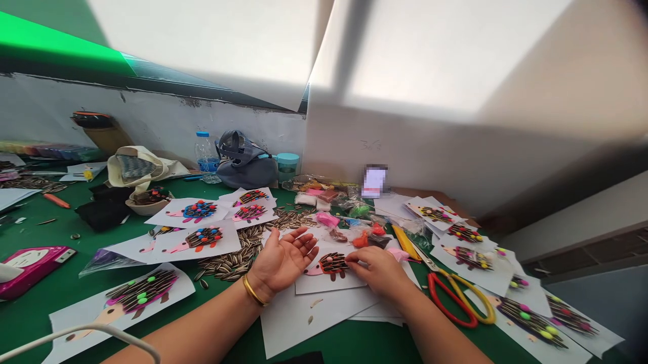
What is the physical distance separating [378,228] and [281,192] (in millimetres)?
364

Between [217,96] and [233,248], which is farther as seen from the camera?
[217,96]

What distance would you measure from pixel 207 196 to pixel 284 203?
0.915 feet

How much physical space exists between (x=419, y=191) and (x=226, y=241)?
691mm

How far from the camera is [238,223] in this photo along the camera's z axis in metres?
0.418

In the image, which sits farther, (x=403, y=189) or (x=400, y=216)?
(x=403, y=189)

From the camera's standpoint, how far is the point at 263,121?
1.678 feet

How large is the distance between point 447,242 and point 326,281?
36.5 centimetres

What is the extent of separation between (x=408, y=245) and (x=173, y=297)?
1.661 feet

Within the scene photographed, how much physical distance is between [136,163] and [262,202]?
0.447 m

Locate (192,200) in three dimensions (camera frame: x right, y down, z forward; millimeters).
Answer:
(-331, 57, 426)

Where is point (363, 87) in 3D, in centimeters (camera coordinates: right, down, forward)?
(12.0, -33.7, 42.1)

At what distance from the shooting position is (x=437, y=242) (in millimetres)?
446

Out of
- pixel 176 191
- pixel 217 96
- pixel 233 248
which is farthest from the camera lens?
pixel 176 191

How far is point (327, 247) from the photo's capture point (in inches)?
16.02

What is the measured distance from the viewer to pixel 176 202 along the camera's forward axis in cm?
42.1

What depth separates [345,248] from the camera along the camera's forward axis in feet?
1.334

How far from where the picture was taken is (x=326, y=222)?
0.470m

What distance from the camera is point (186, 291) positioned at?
0.284m

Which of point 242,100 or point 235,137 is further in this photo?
point 235,137

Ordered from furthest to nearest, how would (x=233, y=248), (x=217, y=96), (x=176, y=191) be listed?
(x=176, y=191), (x=217, y=96), (x=233, y=248)

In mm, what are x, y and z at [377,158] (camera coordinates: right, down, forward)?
(213, -124, 572)

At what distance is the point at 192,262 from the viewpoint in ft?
1.092
